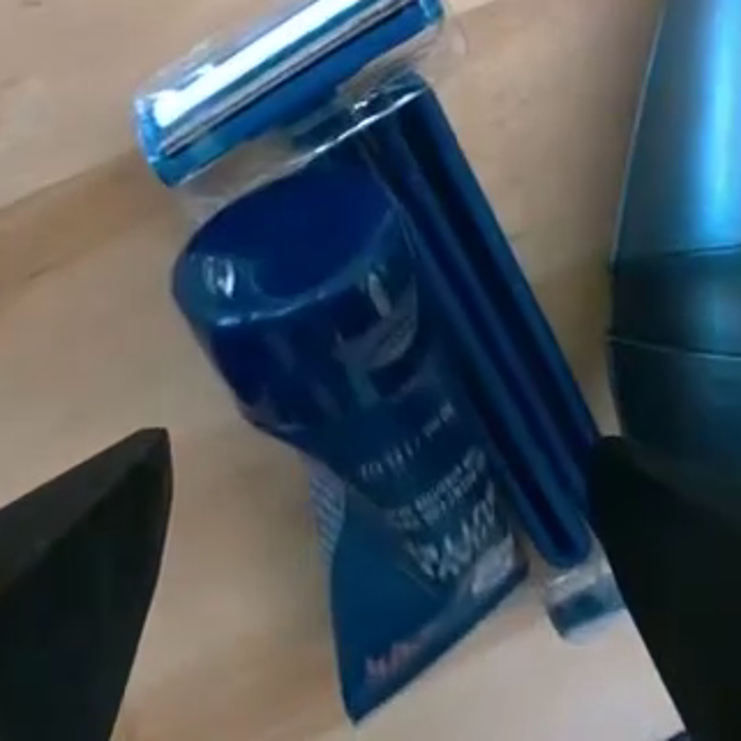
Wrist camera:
Seen by the camera, which item is not farther right, the blue razor @ [495, 349] or the small blue tube @ [356, 418]?
=> the small blue tube
In photo terms, if a rope tied to the blue razor @ [495, 349] is pulled leftwards, does the blue razor @ [495, 349] move toward the centre or away from the centre?
=> toward the centre
